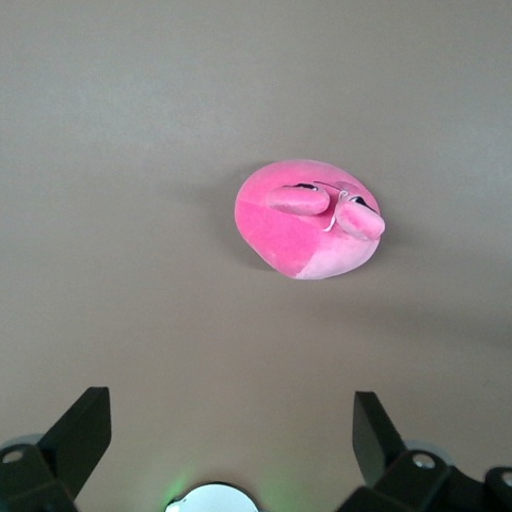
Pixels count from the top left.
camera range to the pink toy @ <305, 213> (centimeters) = 41.9
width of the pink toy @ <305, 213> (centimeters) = 17.1
